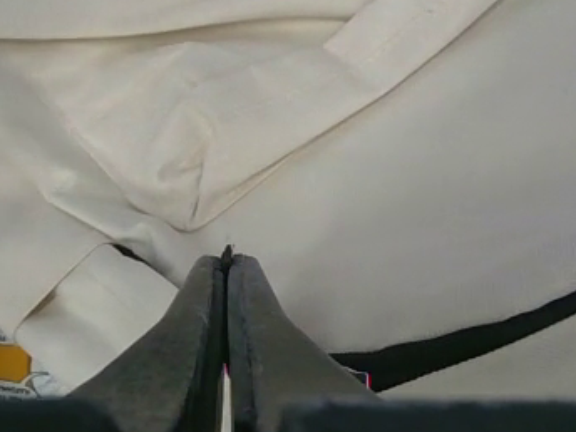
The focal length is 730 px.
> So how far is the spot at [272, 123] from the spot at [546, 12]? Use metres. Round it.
0.13
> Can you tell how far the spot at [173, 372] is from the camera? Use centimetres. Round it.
9
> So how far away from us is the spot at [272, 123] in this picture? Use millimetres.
291
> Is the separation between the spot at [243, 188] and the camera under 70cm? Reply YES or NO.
YES
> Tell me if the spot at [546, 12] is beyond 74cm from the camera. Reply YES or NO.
NO
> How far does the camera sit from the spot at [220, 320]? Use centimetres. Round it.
11
